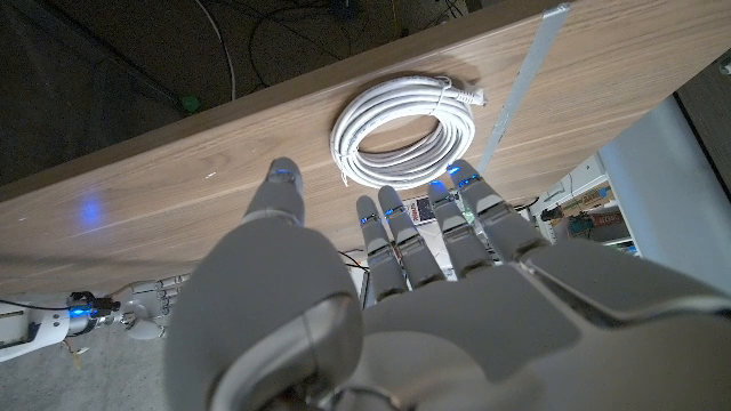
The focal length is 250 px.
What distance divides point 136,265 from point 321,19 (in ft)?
3.339

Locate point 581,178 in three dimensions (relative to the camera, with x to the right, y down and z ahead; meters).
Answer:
(1.379, -0.233, 1.621)

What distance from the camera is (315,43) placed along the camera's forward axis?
3.630 ft

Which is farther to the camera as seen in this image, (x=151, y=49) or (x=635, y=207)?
(x=635, y=207)

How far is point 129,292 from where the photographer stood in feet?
1.875

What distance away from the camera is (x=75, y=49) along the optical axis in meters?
0.916

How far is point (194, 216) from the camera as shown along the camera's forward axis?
0.429 meters

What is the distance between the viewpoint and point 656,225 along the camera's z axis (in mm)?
1343

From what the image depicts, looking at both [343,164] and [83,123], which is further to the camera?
[83,123]

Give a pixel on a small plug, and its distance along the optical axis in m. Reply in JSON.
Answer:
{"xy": [471, 96], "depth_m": 0.234}

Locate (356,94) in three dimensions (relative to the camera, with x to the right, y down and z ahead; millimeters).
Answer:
(-9, -106, 234)

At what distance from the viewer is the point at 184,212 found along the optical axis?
40.9cm

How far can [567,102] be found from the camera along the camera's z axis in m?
0.303

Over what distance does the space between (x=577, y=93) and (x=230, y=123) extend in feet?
1.247

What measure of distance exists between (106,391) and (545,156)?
55.93 inches

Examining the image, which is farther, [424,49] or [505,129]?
[505,129]

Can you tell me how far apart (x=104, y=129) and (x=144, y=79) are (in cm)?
28.9

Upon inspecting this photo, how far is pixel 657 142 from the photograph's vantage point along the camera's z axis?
141.8 centimetres
